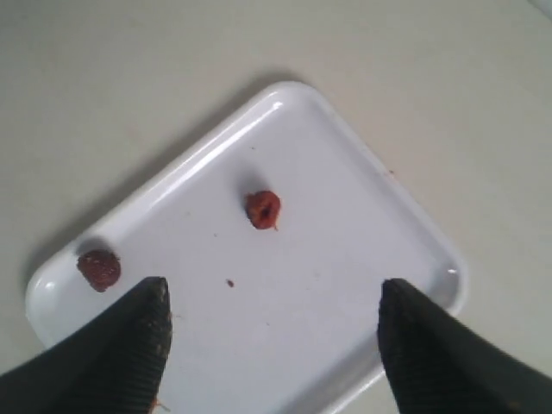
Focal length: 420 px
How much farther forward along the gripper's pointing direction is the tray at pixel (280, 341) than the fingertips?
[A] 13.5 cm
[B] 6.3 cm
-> A
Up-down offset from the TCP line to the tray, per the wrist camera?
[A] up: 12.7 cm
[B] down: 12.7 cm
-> B
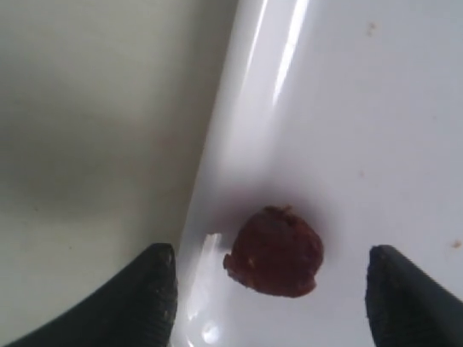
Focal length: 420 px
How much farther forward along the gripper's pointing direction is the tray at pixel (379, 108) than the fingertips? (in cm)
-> 1.9 cm.
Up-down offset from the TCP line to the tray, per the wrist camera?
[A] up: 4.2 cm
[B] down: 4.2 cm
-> A
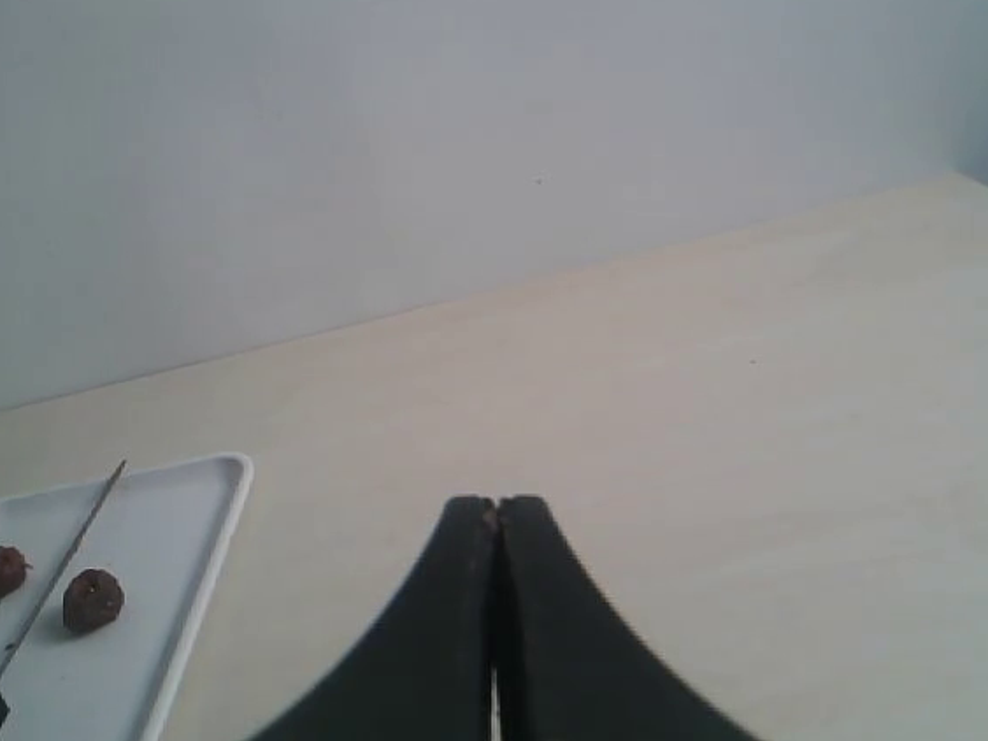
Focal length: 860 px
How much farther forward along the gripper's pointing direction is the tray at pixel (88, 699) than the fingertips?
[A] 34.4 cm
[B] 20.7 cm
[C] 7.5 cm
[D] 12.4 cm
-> B
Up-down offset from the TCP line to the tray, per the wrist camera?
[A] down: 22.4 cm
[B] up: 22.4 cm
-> A
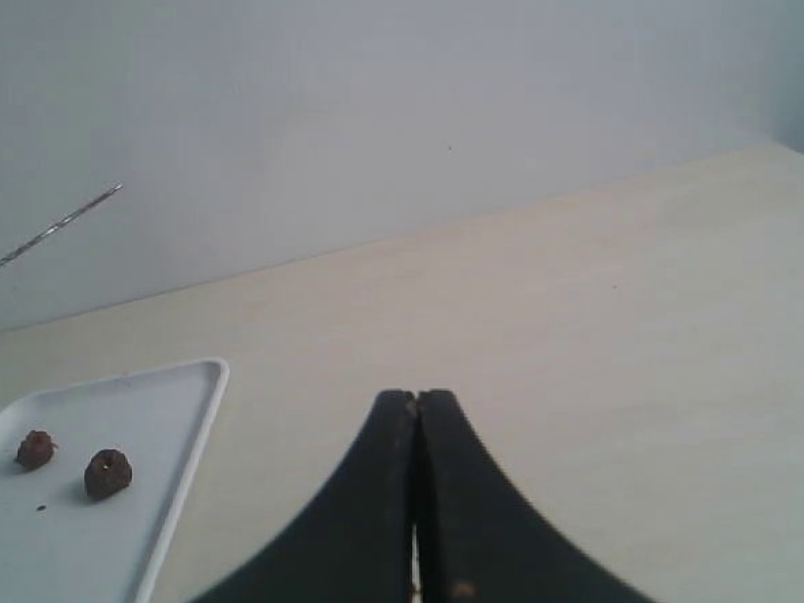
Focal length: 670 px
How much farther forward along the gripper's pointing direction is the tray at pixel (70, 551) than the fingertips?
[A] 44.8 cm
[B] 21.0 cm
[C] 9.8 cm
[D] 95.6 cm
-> B
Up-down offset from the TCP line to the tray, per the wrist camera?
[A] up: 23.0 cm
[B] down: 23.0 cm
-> B
